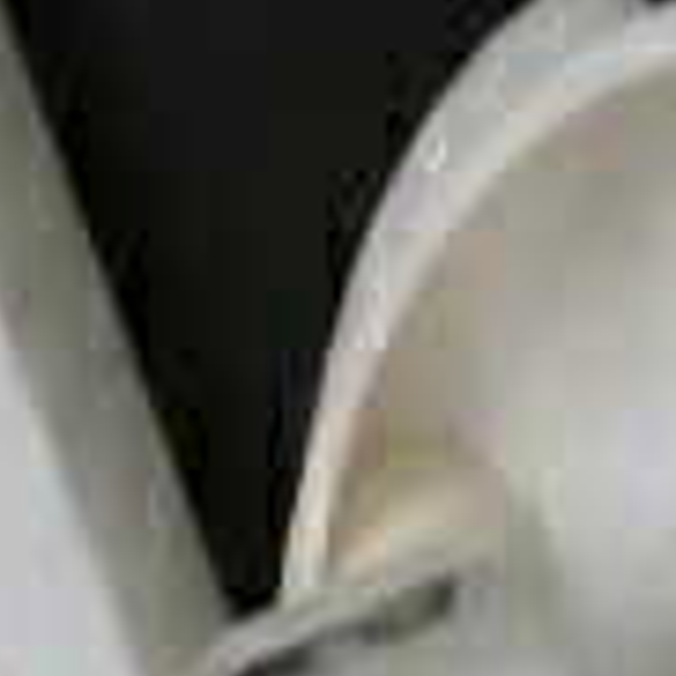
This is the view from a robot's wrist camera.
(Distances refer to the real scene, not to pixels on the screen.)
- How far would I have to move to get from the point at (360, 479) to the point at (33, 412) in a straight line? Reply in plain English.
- Estimated: 3.9 centimeters.
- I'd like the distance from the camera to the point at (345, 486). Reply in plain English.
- About 13.8 centimeters.
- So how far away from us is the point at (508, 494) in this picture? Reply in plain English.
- It's 14.4 centimeters away.
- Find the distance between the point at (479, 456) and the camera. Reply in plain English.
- Maybe 14.7 centimeters.
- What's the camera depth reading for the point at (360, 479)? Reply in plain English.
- The camera is 14.2 centimeters from the point at (360, 479).
